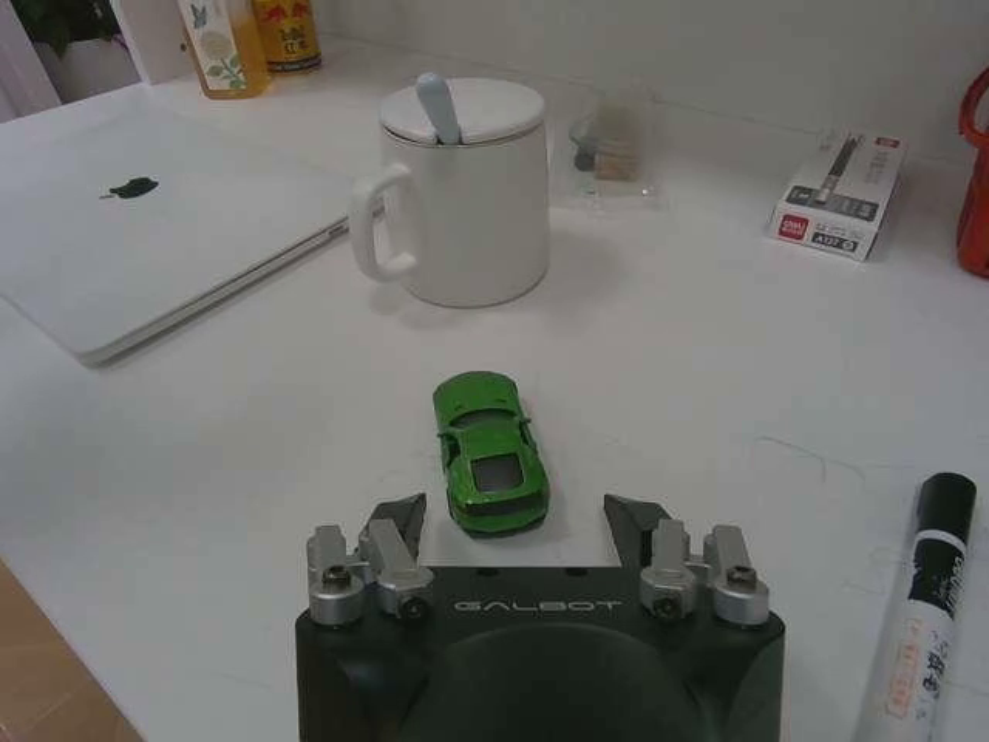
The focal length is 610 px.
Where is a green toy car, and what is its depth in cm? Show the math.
Position in the image: (492, 450)
Edge pixels: (443, 461), (536, 447)
Size in pixels = √((536 − 443)² + (461 − 447)²) = 94 px
Physical size ≈ 3.7 cm
Distance from the camera = focal length × physical size / size in pixels = 610 × 3.7 / 94 = 24.0 cm
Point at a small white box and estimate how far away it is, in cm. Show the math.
Position in the image: (835, 197)
Edge pixels: (796, 175), (887, 205)
Size in pixels = √((887 − 796)² + (205 − 175)²) = 96 px
Physical size ≈ 5.7 cm
Distance from the camera = focal length × physical size / size in pixels = 610 × 5.7 / 96 = 36.2 cm
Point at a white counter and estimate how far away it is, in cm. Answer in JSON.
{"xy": [727, 371], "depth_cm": 29.6}
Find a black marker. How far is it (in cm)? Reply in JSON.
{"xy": [923, 595], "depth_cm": 19.6}
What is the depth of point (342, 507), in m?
0.244
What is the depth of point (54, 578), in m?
0.224
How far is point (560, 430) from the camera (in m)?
0.272
